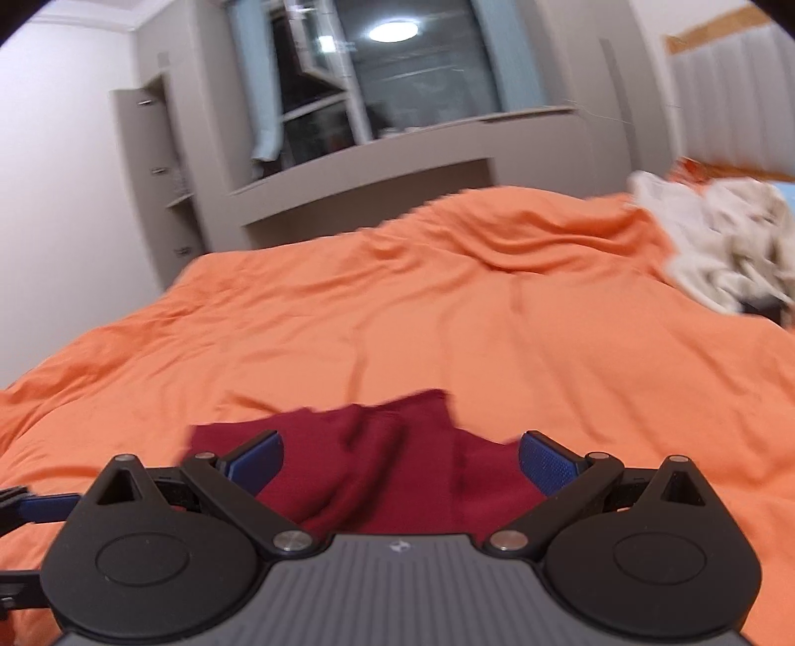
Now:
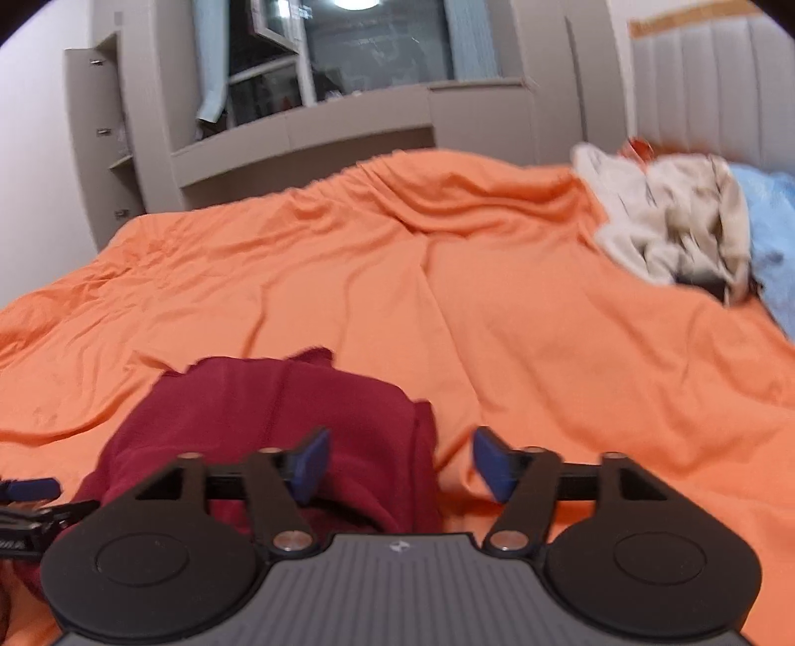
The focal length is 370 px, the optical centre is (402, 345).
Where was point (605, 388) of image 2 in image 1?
[691, 415]
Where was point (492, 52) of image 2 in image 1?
[536, 79]
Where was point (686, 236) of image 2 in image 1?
[746, 262]
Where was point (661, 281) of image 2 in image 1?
[729, 310]
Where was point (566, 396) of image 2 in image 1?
[660, 424]
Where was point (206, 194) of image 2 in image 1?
[269, 232]
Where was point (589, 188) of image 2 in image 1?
[654, 220]
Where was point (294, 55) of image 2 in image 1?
[344, 92]
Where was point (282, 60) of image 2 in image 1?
[333, 98]
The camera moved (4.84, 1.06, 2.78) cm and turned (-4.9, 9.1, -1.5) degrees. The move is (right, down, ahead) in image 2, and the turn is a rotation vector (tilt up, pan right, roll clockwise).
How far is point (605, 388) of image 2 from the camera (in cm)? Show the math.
Same point in image 1: (691, 415)
Lens distortion: too large to triangulate
Depth by eye ~ 24.9 cm
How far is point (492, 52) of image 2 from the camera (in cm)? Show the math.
Same point in image 1: (536, 79)
Lens distortion: too large to triangulate
Depth by eye ~ 155.2 cm
